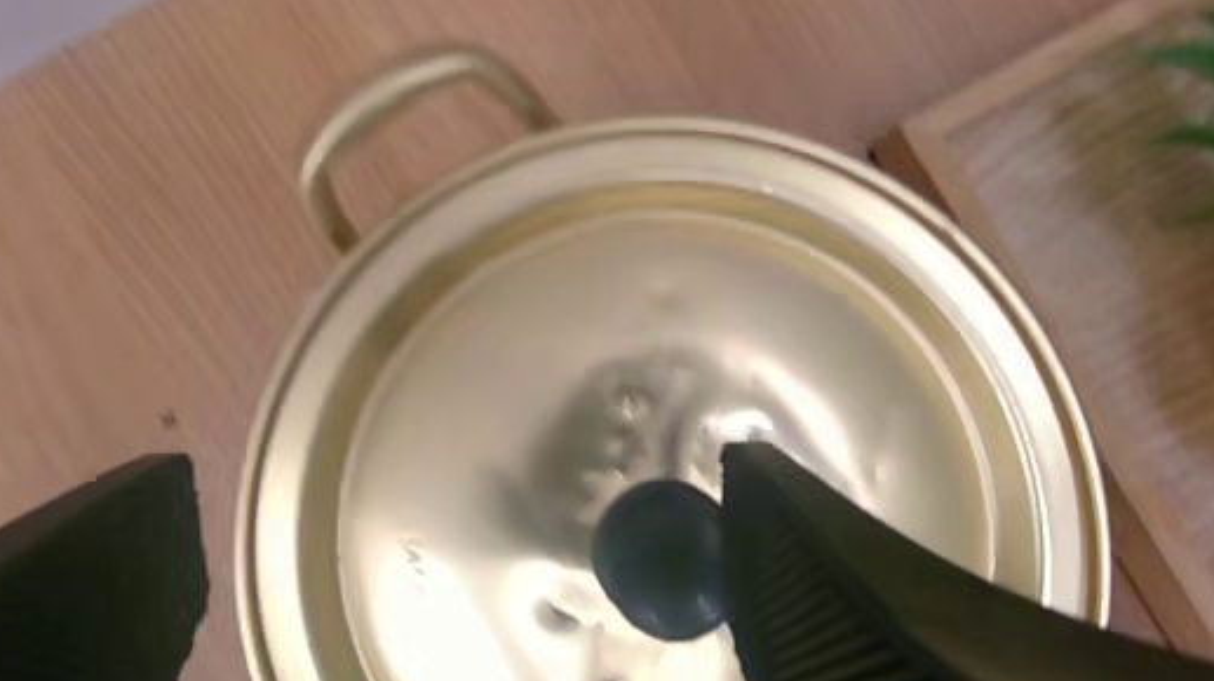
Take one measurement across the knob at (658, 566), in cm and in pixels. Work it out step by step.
Physical size ≈ 2.7 cm
Edge pixels: (652, 480), (663, 639)
Apparent size = √((663 − 652)² + (639 − 480)²) = 159 px
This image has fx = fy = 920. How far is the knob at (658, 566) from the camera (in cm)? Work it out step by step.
Distance from the camera = focal length × physical size ÷ apparent size = 920 × 2.7 ÷ 159 = 15.6 cm
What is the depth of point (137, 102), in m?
0.273
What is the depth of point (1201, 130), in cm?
21.9
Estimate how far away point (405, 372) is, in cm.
19.0
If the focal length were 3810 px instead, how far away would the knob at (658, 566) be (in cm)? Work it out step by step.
Distance from the camera = focal length × physical size ÷ apparent size = 3810 × 2.7 ÷ 159 = 64.7 cm
